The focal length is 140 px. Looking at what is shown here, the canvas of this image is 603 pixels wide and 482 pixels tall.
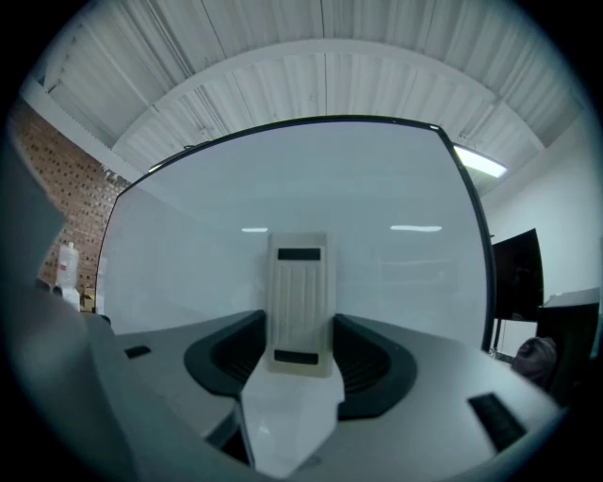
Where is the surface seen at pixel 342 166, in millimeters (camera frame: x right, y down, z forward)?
(59, -99, 176)

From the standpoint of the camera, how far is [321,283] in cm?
10.2

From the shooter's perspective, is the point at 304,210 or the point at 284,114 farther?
the point at 284,114

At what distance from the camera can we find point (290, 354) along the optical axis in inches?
3.51

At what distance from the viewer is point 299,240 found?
0.364 ft

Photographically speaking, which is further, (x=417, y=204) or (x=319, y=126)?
(x=319, y=126)

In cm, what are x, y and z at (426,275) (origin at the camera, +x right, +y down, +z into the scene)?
(14.4, 4.2, 12.7)

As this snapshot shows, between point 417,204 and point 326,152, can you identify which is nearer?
point 417,204

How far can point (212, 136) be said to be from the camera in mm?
1370

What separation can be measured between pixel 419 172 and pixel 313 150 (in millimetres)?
156

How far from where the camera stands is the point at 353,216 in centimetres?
15.6

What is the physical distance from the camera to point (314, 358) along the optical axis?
94mm

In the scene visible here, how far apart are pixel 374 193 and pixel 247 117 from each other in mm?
1711

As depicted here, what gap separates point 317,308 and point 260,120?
1770 millimetres

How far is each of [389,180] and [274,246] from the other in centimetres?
16.4

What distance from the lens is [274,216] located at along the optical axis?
6.93 inches

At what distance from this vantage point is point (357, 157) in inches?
6.90

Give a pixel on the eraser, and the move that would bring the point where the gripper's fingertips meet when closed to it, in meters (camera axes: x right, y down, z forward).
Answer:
[299,307], offset (0.007, -0.002, -0.006)
